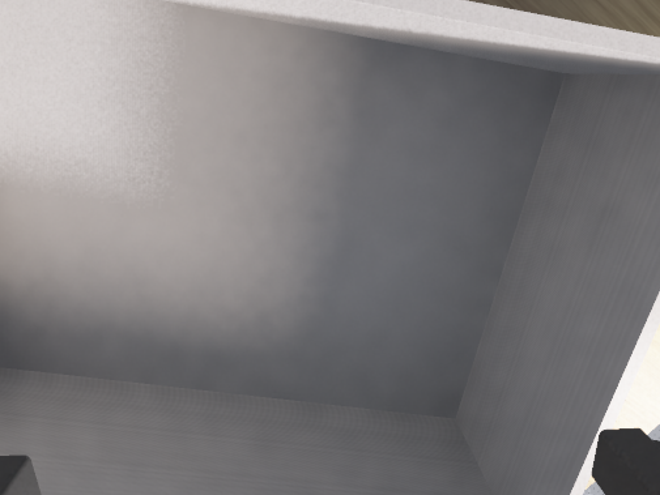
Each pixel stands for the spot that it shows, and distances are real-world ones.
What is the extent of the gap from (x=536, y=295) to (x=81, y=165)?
148mm

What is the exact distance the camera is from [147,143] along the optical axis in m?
0.162

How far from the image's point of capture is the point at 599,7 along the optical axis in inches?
6.49

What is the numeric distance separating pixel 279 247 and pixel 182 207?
0.035 metres

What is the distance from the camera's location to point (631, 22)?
167mm

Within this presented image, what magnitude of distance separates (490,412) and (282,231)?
0.094m

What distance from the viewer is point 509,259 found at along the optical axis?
7.23 inches

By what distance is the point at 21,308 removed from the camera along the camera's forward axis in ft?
0.578

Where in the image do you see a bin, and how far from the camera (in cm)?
(275, 255), 17.8 cm

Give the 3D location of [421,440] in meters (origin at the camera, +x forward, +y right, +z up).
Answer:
(0.188, 0.033, -0.071)

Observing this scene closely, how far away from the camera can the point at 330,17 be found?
12.3 centimetres

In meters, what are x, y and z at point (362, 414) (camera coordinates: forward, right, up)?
(0.197, 0.012, -0.064)

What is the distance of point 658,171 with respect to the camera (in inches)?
4.79

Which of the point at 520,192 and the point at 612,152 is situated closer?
the point at 612,152

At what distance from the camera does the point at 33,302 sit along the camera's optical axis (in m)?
0.176

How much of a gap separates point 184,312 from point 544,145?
0.133 metres
